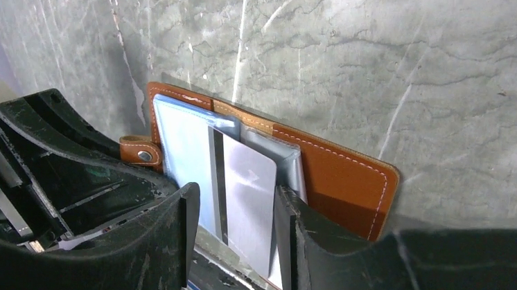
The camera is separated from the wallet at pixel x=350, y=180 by 123 mm.
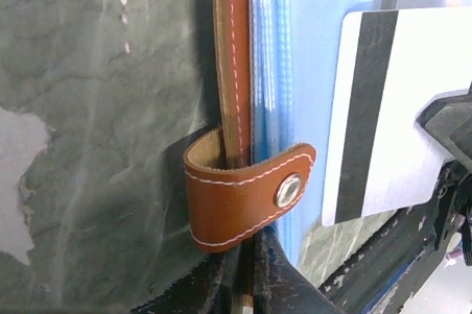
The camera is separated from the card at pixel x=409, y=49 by 149 mm.
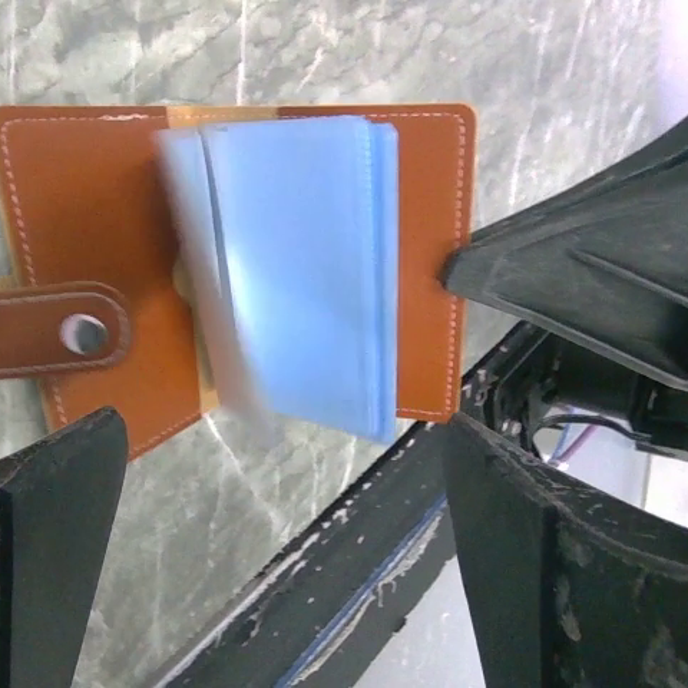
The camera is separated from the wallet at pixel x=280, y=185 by 154 mm.
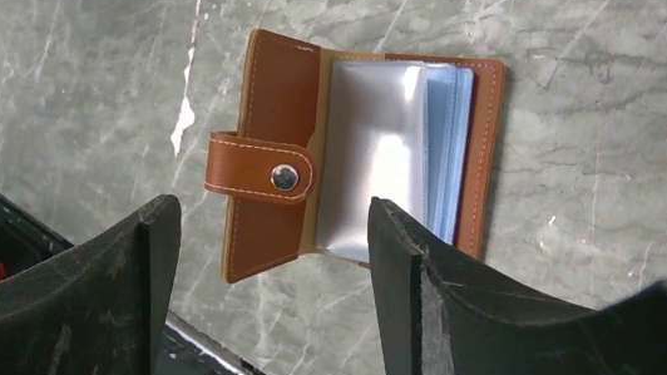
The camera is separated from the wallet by 249 mm.
